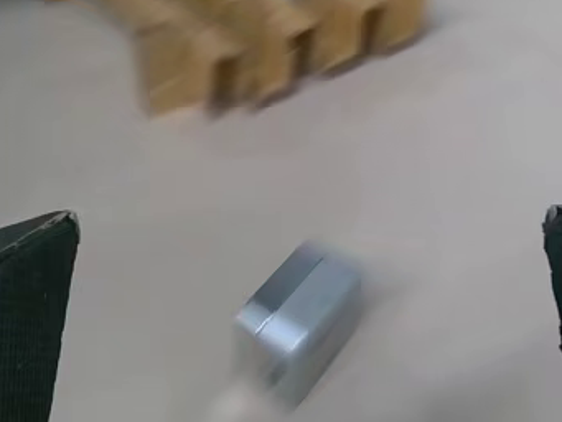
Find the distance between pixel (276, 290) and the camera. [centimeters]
About 21.0 cm
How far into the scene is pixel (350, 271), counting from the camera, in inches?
About 8.5 in
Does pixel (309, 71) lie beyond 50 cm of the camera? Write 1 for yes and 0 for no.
0
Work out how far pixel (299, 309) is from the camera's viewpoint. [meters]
About 0.207 m
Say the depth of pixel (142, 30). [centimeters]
About 31.8 cm
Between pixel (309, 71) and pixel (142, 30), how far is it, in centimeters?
About 9.7 cm
